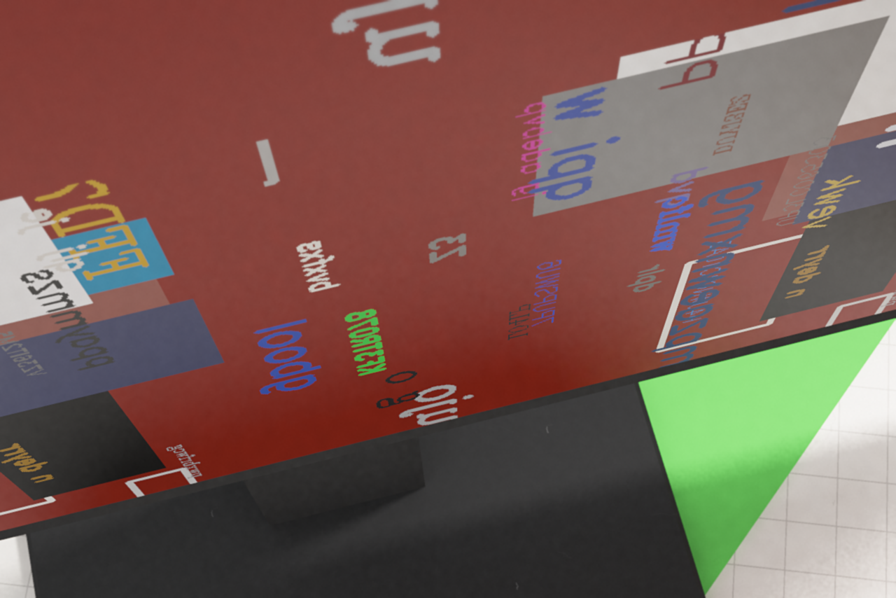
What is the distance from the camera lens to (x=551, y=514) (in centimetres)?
51.7

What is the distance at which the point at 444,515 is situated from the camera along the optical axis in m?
0.518

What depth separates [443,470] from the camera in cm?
52.3

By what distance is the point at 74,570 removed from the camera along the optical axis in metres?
0.514

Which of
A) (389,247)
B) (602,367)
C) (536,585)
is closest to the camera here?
(389,247)

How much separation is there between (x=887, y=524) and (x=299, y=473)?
8.22 inches

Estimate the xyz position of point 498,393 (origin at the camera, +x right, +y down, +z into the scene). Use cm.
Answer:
(1.4, 2.6, 40.8)

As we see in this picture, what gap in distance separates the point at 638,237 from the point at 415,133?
86 mm

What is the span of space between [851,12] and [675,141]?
44 millimetres

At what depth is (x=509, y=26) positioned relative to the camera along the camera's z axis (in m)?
0.232

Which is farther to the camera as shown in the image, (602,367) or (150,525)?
(150,525)

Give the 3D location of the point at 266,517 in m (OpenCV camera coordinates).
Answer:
(-0.061, 0.073, 0.506)

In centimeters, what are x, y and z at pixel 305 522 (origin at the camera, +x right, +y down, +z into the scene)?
(-4.9, 7.7, 51.8)

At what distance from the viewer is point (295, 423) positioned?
1.271 feet

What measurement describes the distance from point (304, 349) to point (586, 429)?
0.208 meters

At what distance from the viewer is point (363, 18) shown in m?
0.219

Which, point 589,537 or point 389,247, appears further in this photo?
point 589,537

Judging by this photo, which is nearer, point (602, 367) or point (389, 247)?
point (389, 247)

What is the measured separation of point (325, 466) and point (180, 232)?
0.209m

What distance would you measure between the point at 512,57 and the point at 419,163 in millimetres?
34

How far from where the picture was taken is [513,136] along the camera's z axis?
267 mm

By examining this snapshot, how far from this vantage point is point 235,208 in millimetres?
266

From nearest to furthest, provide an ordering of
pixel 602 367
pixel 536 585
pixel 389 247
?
pixel 389 247
pixel 602 367
pixel 536 585
